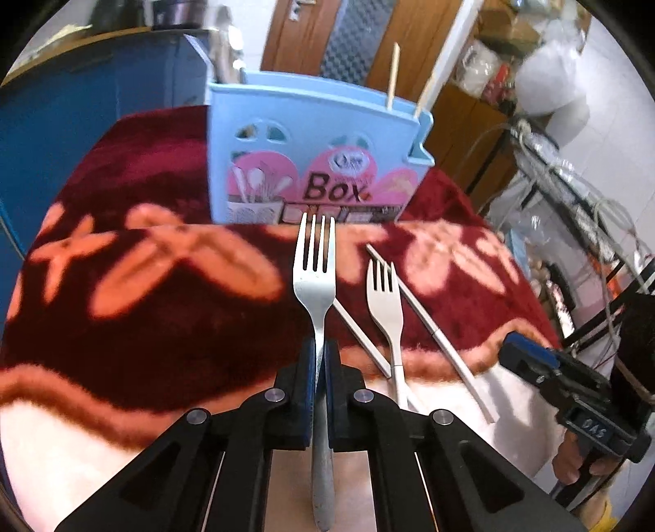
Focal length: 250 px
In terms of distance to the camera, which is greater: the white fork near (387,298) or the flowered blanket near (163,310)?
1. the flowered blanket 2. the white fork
2. the white fork
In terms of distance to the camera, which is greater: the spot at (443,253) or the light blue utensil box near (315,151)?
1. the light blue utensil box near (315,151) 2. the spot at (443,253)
2. the spot at (443,253)
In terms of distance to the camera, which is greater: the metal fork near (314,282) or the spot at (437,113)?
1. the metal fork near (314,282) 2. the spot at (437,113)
2. the spot at (437,113)
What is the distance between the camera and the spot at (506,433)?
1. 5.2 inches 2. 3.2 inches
1. 5.2 inches
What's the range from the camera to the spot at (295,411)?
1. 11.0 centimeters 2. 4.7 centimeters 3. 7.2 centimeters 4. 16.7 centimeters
3. 7.2 centimeters
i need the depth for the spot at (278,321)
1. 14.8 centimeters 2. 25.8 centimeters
1. 14.8 centimeters
